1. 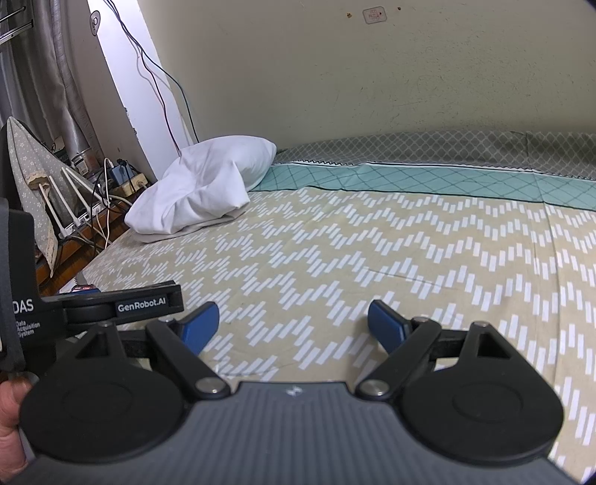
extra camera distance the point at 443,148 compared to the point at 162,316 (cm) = 12.8
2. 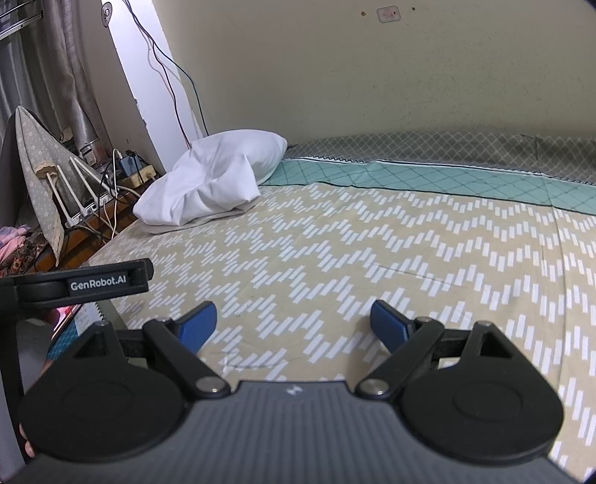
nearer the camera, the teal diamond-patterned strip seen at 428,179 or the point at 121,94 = teal diamond-patterned strip seen at 428,179
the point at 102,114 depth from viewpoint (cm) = 72.6
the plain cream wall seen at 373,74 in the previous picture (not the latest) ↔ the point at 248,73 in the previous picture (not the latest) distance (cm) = 25.7
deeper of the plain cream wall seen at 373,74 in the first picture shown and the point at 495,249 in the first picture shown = plain cream wall seen at 373,74 in the first picture shown
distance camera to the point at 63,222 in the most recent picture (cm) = 53.7
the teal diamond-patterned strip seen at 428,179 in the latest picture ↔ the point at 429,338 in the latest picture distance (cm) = 23.5
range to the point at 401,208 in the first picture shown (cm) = 23.8
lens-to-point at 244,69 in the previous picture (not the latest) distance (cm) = 46.1
